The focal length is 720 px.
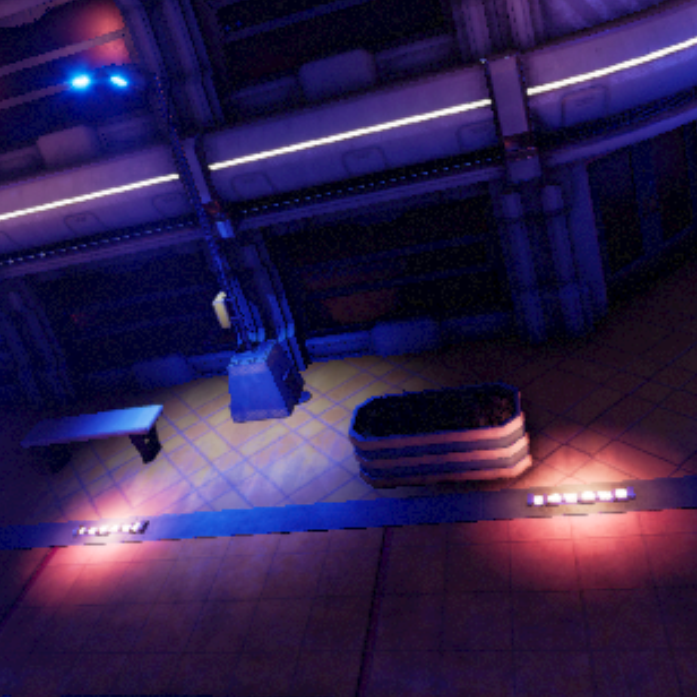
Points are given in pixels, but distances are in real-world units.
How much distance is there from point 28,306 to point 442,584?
9665mm

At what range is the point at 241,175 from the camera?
10.8 m

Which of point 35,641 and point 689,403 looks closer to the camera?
point 35,641

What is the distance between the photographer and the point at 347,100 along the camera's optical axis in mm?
10226

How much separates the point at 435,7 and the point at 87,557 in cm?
939

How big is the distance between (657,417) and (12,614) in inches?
347

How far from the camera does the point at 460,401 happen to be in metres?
9.93

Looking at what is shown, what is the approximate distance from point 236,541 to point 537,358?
5.43 metres

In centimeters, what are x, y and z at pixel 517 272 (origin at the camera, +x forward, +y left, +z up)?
(1183, -270, 131)

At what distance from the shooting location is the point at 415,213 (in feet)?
39.5

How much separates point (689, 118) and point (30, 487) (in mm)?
11936

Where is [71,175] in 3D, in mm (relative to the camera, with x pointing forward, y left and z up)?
(11514, 4626, 2922)

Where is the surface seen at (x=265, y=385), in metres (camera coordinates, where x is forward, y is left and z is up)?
(12.11, 1.40, -0.53)

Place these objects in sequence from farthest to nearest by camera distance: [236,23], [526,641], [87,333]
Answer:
[87,333] → [236,23] → [526,641]

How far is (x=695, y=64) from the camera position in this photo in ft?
31.9

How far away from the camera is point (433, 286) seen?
41.6 feet

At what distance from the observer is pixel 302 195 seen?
11.3 metres

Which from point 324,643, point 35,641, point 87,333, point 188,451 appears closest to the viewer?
point 324,643

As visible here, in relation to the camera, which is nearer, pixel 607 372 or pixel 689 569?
pixel 689 569

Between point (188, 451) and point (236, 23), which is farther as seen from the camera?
point (188, 451)

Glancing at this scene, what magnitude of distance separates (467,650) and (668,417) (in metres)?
4.23

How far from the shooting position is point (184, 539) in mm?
10218

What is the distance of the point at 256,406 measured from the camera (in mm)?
12283
